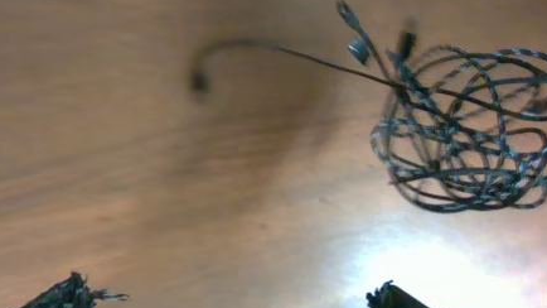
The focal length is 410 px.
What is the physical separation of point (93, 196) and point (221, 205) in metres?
0.13

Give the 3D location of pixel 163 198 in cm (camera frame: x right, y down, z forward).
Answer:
(-11.1, 4.5, 40.3)

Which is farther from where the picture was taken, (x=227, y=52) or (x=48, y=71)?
(x=227, y=52)

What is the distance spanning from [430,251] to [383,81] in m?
0.22

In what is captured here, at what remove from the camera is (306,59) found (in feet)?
1.59

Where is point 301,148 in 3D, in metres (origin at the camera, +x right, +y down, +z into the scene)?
(0.031, -0.006, 0.466)

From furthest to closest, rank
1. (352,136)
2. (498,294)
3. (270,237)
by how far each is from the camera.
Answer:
(498,294) > (352,136) > (270,237)

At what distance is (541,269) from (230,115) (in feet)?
1.55

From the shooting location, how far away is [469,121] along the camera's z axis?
566 millimetres

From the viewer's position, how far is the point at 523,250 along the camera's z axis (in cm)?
56.8

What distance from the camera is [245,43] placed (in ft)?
1.50

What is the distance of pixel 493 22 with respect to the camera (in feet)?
1.98

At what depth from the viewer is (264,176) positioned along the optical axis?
445 millimetres

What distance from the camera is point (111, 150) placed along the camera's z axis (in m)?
0.39

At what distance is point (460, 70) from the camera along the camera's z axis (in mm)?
566

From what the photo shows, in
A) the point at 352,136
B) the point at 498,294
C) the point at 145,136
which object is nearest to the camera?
the point at 145,136

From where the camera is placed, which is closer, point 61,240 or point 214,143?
point 61,240

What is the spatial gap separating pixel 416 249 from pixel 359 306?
0.10 meters

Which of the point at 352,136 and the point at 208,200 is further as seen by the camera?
the point at 352,136

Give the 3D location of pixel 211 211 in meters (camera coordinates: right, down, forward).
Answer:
(-0.065, 0.059, 0.419)

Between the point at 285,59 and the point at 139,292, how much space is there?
0.966 feet

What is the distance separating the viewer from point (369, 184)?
1.617 ft

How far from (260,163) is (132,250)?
15.9 cm
